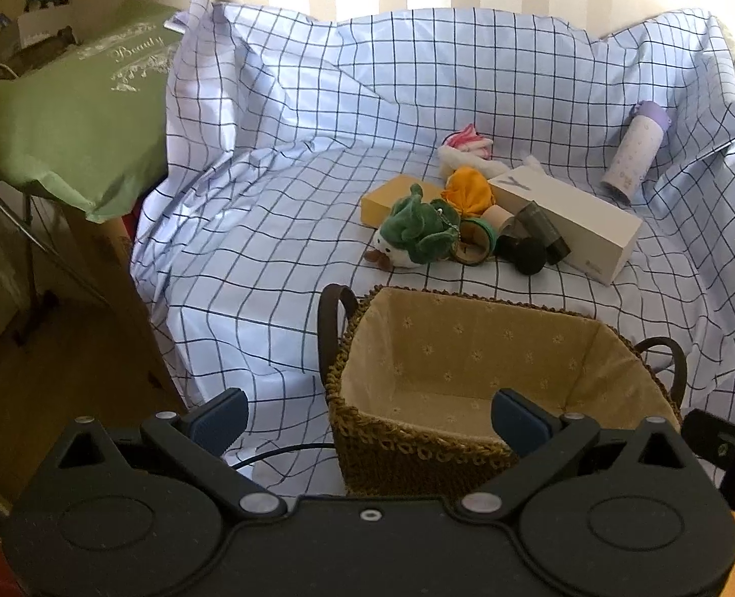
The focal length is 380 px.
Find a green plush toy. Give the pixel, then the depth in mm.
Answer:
(411, 228), 329 mm

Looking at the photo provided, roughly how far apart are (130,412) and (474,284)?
3.444 feet

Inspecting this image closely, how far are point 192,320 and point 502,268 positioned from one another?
32.1cm

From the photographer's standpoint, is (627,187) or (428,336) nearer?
(428,336)

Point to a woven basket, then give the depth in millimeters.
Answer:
[369,430], 176 millimeters

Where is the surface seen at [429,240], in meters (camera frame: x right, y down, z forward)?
(0.054, -0.051, 0.325)

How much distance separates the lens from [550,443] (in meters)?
0.075

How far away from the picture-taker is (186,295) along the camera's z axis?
0.368 m

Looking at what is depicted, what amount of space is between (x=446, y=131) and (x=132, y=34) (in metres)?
0.557

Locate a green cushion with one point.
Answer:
(65, 127)

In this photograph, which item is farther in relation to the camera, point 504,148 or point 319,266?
point 504,148

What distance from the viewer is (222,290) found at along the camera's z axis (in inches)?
14.49

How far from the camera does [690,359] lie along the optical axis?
272 millimetres

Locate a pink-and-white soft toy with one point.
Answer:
[467,144]

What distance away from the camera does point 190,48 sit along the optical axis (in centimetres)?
43.6

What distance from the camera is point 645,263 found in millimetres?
369

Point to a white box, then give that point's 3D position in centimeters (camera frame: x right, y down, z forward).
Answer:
[571,222], at (21.2, -8.0, 34.7)

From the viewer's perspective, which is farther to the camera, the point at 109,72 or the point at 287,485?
the point at 109,72

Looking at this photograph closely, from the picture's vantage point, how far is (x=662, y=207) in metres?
0.448

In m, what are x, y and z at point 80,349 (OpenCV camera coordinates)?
(-1.055, 0.182, 1.078)

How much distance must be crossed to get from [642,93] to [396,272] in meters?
0.550

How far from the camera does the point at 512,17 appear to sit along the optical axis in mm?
459

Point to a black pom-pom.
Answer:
[525, 258]
